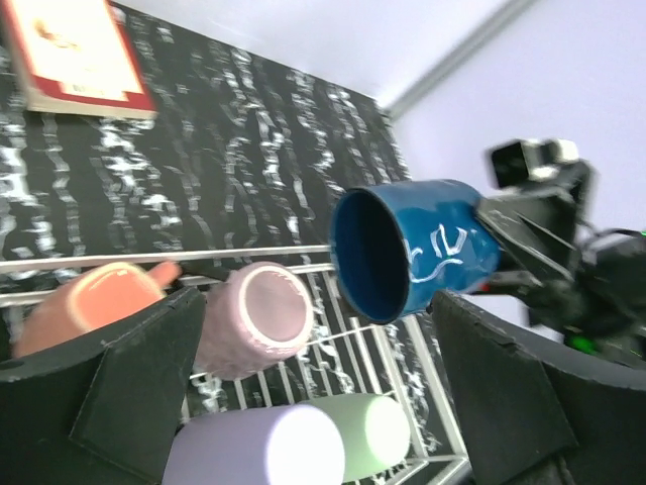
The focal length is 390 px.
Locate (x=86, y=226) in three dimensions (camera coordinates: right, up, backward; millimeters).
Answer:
(-233, 19, -381)

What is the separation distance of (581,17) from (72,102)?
2.732 ft

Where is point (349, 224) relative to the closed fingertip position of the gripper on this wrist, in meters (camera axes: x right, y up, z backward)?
(0.020, 0.034, -0.131)

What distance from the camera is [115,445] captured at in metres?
0.086

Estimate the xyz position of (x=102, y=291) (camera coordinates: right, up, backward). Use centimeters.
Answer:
(-12.8, -2.6, -22.5)

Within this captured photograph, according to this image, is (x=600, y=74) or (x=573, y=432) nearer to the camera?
(x=573, y=432)

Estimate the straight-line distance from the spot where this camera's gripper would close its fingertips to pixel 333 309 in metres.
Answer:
0.403

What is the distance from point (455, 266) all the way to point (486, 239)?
0.029 meters

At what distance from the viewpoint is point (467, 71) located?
2.808 feet

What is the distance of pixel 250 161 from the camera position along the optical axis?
57.1 centimetres

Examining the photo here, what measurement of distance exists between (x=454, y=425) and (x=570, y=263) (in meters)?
0.421

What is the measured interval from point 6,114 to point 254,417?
37.9cm

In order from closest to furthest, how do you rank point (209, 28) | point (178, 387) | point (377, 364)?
point (178, 387)
point (377, 364)
point (209, 28)

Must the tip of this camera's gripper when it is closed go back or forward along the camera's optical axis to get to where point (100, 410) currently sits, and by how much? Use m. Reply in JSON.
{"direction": "back", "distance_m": 0.070}

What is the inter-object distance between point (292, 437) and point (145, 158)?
36.6cm

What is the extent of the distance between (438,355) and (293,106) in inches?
19.57

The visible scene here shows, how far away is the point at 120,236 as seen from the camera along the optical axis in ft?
1.308

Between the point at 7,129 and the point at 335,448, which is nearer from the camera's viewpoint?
the point at 335,448

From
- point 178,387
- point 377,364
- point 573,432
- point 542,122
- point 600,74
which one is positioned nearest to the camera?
point 573,432

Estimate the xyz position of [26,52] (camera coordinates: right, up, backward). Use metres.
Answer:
(-0.304, 0.198, -0.398)

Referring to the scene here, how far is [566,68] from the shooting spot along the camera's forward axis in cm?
72.6

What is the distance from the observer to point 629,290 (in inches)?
11.99

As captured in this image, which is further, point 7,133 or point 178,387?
point 7,133

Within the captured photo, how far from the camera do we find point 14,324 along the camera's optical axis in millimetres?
313

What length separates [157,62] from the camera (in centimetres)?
53.8

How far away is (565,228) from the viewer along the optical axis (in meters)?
0.271

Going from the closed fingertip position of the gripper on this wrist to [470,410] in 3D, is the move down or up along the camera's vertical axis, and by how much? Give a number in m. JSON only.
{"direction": "down", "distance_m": 0.028}
